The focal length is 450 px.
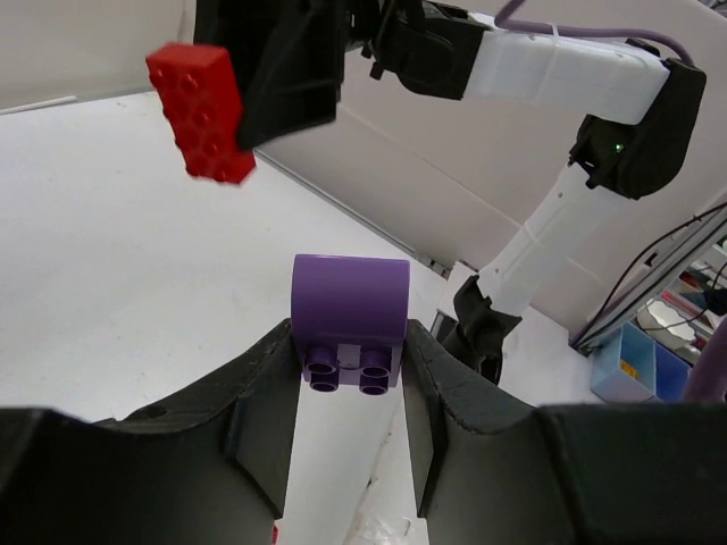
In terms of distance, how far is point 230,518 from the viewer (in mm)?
74

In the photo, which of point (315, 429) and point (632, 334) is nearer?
point (315, 429)

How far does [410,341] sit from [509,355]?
68.3 centimetres

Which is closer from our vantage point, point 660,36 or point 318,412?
point 318,412

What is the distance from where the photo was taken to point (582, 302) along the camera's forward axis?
0.86m

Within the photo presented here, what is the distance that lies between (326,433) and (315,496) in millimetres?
73

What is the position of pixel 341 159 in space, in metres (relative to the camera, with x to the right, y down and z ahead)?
(-0.052, -0.242, 0.902)

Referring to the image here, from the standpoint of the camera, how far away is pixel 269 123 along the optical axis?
0.749ft

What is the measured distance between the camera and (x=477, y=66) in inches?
13.57

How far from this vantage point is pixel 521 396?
27.06 inches

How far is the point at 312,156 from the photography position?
0.92 metres

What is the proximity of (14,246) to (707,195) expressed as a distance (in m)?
0.96

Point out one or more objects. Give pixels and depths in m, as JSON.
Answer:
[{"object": "lavender brick", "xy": [351, 309], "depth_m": 0.120}]

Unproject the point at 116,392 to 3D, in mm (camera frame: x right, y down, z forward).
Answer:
(-242, 110, 425)

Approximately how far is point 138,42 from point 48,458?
3.271ft

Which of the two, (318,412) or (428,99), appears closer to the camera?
(318,412)

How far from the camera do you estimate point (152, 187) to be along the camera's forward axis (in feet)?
2.19

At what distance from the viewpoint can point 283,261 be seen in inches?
26.73
